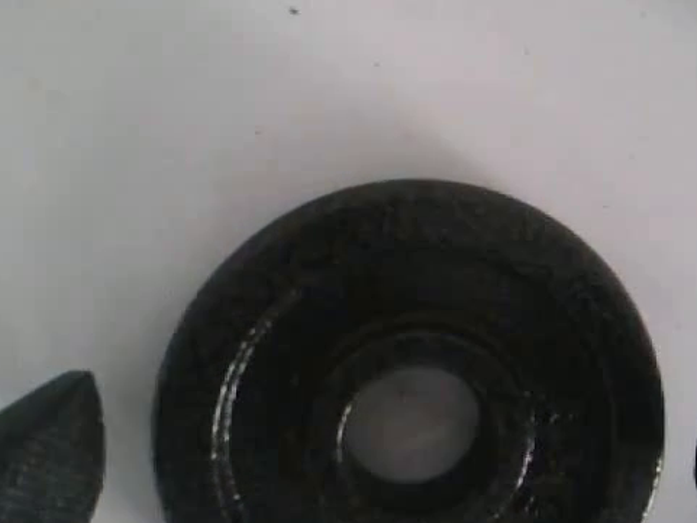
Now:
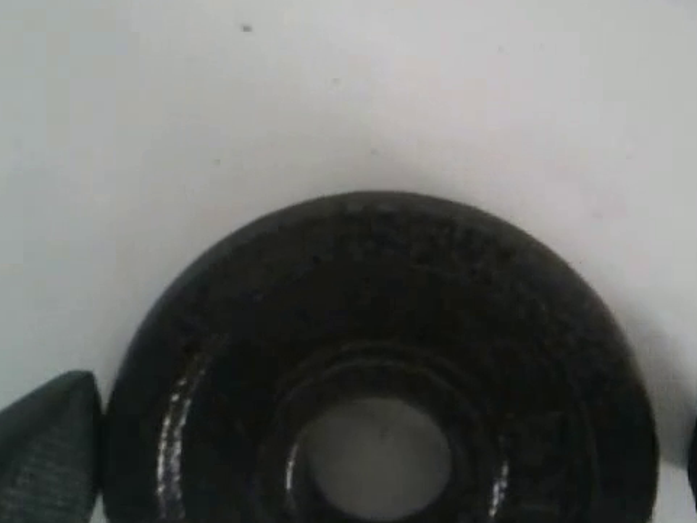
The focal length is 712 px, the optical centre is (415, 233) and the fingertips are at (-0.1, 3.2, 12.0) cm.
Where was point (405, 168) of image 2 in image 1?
[433, 154]
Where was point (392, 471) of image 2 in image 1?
[421, 438]
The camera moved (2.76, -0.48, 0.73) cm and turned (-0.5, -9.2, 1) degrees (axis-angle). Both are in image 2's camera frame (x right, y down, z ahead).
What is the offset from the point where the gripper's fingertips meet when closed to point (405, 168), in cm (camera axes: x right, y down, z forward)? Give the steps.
In image 1: (433, 154)
Lens distortion: small
With the camera's turn undone = (433, 154) rotated by (0.5, 9.2, -1) degrees = (547, 145)
Shift in x = 547 - 405 = 142 px
Pixels from centre = 547 - 415 = 132 px
Depth = (focal length * move right - pixels from centre * move ahead) / shift = (712 * 2.76 - 132 * 0.73) / 142 = (1965.12 - 96.36) / 142 = 1868.76 / 142 = 13.2 cm
Right of the camera = (x - centre x) * depth / focal length = (405 - 415) * 13.2 / 712 = -0.2 cm
Down from the camera = (y - centre y) * depth / focal length = (168 - 233) * 13.2 / 712 = -1.2 cm
Offset = (right, down, depth) - fingertips = (-0.2, -1.2, 13.2) - (-0.1, 3.2, 12.0) = (-0.1, -4.4, 1.2) cm
Between the fingers? no
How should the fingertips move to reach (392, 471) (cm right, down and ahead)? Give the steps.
In image 1: (421, 438)
Lens distortion: small
With the camera's turn undone = (421, 438) rotated by (0.5, 9.2, -1) degrees = (540, 433)
Shift in x = 540 - 392 = 148 px
Pixels from centre = 540 - 415 = 125 px
Depth = (focal length * move right - pixels from centre * move ahead) / shift = (712 * 2.76 - 125 * 0.73) / 148 = (1965.12 - 91.25) / 148 = 1873.87 / 148 = 12.7 cm
Right of the camera = (x - centre x) * depth / focal length = (392 - 415) * 12.7 / 712 = -0.4 cm
Down from the camera = (y - centre y) * depth / focal length = (471 - 233) * 12.7 / 712 = 4.2 cm
Offset = (right, down, depth) - fingertips = (-0.4, 4.2, 12.7) - (-0.1, 3.2, 12.0) = (-0.3, 1.0, 0.7) cm
Between the fingers? maybe
